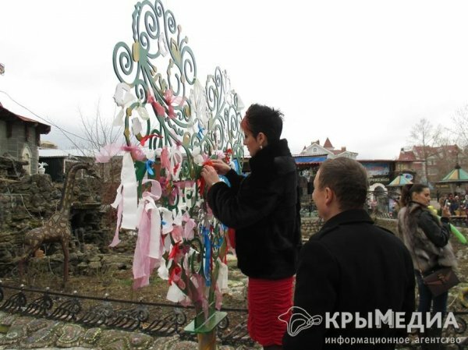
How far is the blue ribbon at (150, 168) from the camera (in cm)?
176.4
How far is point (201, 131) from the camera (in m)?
2.279
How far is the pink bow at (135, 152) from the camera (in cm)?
165.5
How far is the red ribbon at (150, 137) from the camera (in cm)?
176.0
